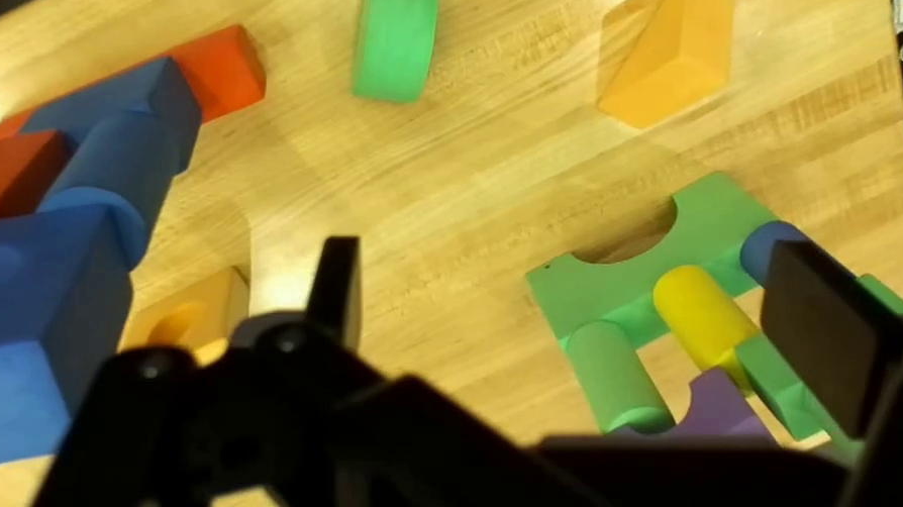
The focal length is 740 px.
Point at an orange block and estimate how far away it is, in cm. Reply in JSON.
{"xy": [673, 74], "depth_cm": 42.7}
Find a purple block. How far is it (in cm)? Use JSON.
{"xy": [722, 417], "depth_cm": 34.9}
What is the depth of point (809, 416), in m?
0.337
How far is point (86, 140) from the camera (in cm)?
28.9
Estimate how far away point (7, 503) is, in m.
0.538
